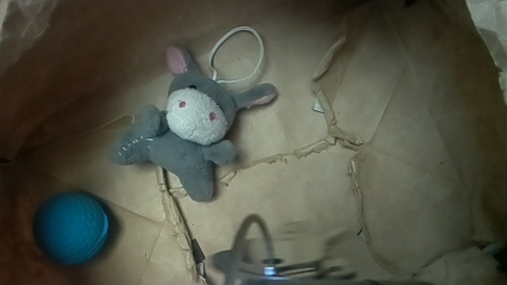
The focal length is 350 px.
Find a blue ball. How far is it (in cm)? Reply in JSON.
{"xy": [71, 224], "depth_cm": 18.7}
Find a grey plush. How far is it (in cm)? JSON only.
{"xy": [150, 140], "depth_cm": 18.0}
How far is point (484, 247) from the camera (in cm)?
16.1
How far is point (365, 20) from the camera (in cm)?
18.0
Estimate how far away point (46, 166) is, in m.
0.22
